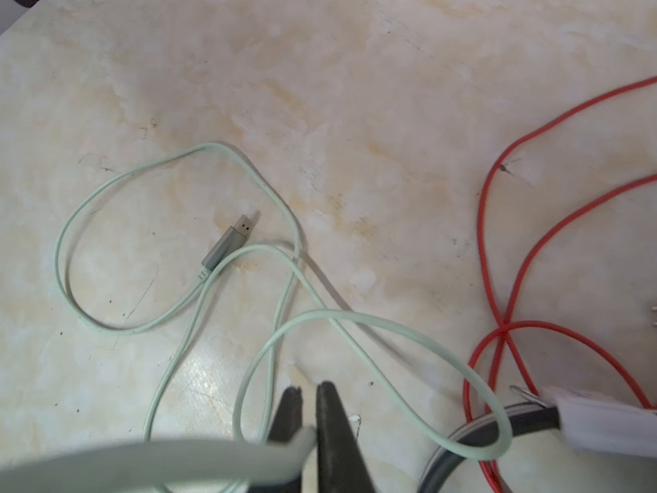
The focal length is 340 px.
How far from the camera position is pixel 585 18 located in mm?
246

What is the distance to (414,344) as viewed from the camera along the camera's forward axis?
222 millimetres

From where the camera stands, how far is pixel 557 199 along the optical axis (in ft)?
0.734

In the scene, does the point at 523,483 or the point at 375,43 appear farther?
the point at 375,43

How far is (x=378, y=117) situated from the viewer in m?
0.260

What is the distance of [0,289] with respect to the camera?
0.291 m

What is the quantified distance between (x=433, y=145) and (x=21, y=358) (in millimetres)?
364

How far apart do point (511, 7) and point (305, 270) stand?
0.824 ft

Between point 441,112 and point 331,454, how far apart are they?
9.36 inches

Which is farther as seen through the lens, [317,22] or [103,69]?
[103,69]

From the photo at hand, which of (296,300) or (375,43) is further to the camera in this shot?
(375,43)

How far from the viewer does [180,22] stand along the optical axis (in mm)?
324

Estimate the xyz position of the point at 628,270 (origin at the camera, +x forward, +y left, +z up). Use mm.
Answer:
(209, -172, -11)

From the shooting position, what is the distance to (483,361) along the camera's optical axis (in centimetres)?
21.3

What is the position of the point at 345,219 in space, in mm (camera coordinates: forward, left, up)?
(247, -12, 19)

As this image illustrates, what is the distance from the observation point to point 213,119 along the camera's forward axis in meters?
0.289

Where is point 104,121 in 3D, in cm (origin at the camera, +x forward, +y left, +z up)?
(31.4, 22.4, 11.7)

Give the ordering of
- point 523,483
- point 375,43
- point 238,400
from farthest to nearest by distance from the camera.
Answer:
point 375,43 → point 238,400 → point 523,483

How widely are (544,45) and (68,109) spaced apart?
17.35 inches

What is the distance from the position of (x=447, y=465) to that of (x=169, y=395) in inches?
7.16

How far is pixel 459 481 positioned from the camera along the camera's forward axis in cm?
20.3

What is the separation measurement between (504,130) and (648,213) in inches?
3.61

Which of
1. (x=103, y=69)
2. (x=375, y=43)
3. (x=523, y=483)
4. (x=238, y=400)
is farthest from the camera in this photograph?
(x=103, y=69)
